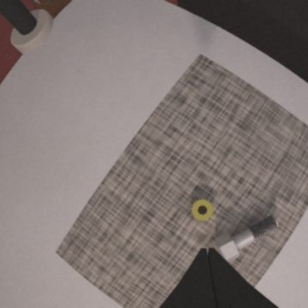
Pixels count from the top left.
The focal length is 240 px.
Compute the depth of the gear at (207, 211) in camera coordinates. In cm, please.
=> 28.6 cm
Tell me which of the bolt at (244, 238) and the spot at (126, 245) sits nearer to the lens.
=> the bolt at (244, 238)
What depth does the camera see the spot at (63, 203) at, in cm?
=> 33.0 cm
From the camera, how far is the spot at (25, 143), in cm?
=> 35.5 cm
